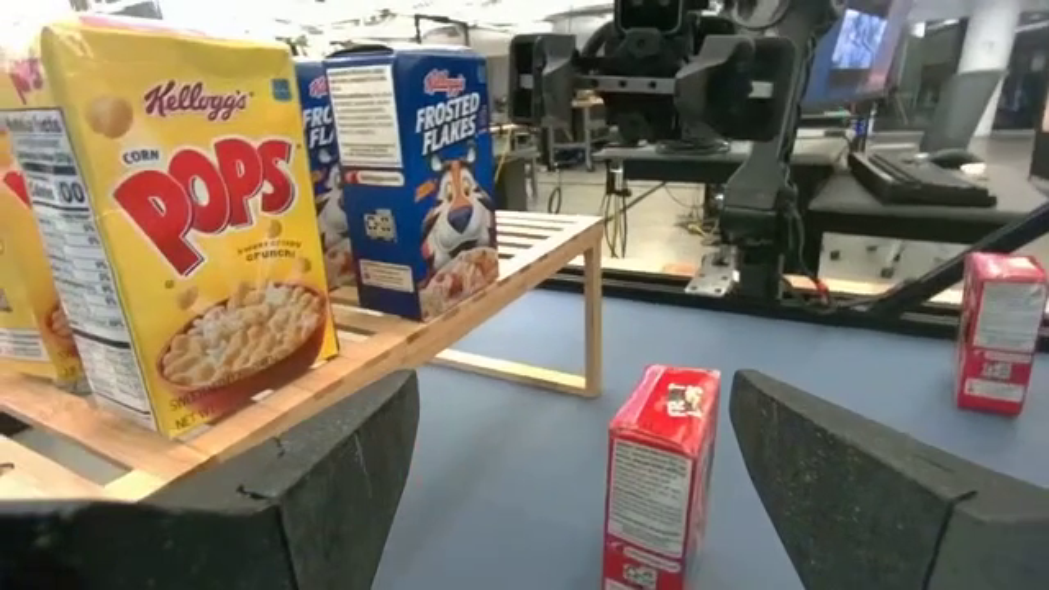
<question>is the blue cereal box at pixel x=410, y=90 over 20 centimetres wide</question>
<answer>nope</answer>
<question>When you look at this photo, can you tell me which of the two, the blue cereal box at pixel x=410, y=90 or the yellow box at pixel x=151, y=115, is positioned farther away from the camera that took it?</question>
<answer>the blue cereal box</answer>
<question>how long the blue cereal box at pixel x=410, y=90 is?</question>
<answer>11.9 centimetres</answer>
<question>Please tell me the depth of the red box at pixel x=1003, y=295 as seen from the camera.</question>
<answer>41.7 centimetres</answer>
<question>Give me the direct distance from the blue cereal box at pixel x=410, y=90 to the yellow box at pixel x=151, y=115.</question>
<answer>9.8 centimetres</answer>
